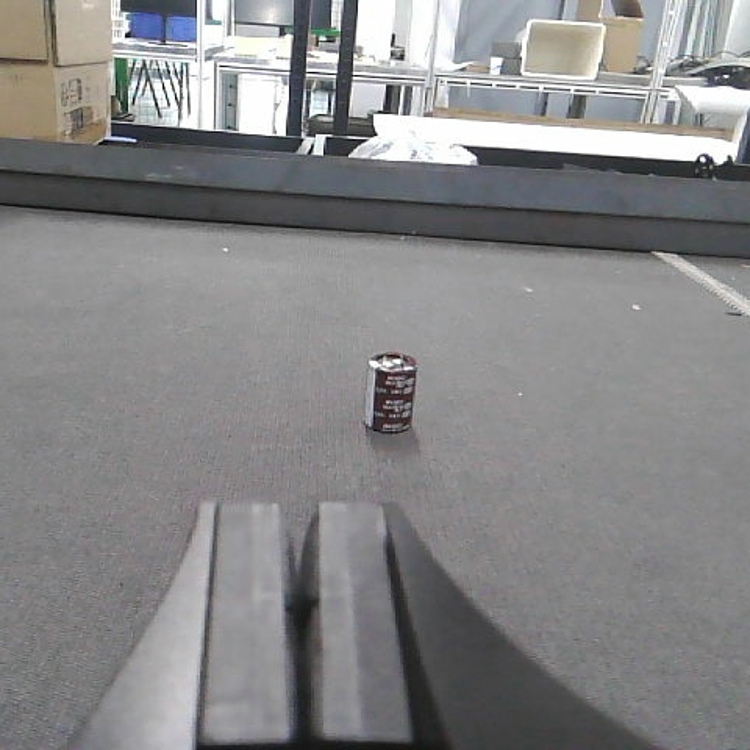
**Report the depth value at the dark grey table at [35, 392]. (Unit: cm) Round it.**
Roughly 49cm from the viewpoint.

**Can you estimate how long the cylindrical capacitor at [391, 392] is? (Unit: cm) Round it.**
I'd put the cylindrical capacitor at [391, 392] at 5cm.

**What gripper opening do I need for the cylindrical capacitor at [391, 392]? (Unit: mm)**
The cylindrical capacitor at [391, 392]: about 29mm.

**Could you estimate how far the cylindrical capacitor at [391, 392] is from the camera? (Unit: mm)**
The cylindrical capacitor at [391, 392] sits about 456mm away.

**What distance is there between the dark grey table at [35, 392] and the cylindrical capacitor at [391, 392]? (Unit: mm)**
I get 224mm.

